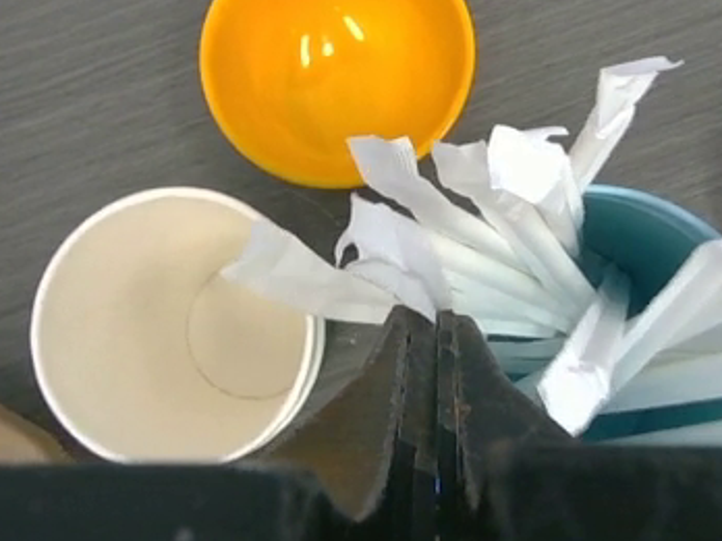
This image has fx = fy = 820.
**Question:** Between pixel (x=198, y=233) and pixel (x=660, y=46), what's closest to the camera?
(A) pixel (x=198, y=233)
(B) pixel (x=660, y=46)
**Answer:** A

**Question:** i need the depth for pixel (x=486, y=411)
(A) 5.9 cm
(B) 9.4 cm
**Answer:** B

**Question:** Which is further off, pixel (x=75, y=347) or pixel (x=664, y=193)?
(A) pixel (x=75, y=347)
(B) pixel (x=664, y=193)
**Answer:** B

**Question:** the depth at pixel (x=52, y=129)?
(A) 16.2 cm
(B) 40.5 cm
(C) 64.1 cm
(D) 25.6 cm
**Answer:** B

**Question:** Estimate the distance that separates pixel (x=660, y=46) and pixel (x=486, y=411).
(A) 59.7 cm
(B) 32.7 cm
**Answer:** B

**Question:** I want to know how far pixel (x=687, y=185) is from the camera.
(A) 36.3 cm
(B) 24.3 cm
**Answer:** A

